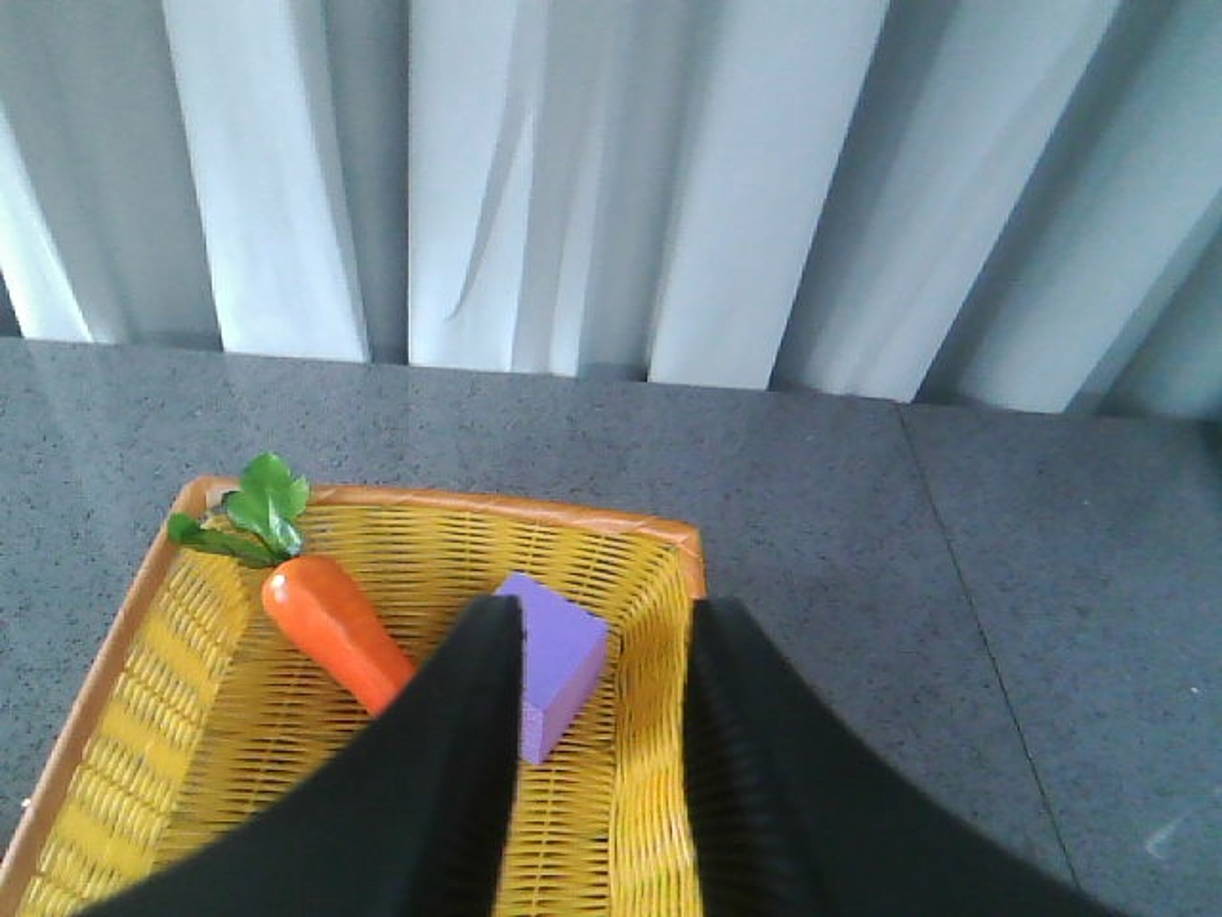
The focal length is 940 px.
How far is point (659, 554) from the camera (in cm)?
54.1
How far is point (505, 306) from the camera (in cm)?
66.4
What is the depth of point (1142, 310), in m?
0.730
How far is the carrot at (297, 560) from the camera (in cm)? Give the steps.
Physical size ≈ 12.8 cm
Edge pixels: (225, 497), (408, 657)
Size in the image = √((408 - 225)² + (657 - 497)²) = 243 px
Depth = focal length × physical size / size in the image = 940 × 12.8 / 243 = 49.5 cm
